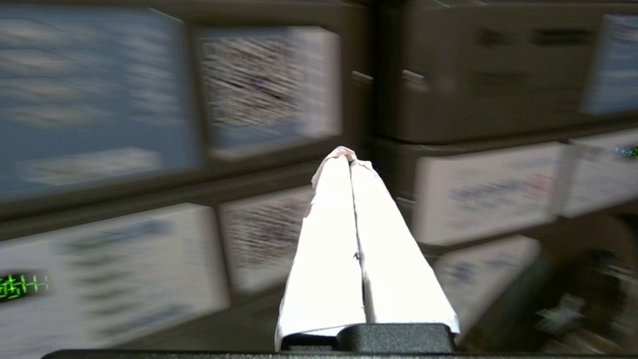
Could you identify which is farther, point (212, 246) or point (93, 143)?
point (212, 246)

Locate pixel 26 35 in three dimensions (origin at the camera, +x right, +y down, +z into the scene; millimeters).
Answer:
(-147, -73, 163)

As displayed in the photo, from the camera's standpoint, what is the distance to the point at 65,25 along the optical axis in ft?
0.560

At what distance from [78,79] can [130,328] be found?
178 millimetres

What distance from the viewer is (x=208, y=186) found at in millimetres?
237

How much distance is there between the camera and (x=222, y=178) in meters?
0.241

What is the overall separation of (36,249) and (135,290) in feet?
0.220

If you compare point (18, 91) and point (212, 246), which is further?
point (212, 246)

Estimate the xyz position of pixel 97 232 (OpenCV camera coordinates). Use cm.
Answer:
(-14.4, 3.3, 20.9)

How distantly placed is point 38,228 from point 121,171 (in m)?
0.055

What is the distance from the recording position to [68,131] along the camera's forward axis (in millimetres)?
183

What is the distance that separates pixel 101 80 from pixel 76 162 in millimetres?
51

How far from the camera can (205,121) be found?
22.2 centimetres

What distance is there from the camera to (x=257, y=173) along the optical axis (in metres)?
0.253

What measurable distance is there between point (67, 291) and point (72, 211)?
0.057 meters

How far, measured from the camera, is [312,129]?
271 mm

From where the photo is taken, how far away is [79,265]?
0.209 meters

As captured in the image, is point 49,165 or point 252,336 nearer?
point 49,165

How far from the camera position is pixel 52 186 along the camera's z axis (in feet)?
0.617

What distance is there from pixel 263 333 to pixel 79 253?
0.173m

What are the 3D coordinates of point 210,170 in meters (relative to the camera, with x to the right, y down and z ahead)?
(-0.079, -0.008, 0.235)
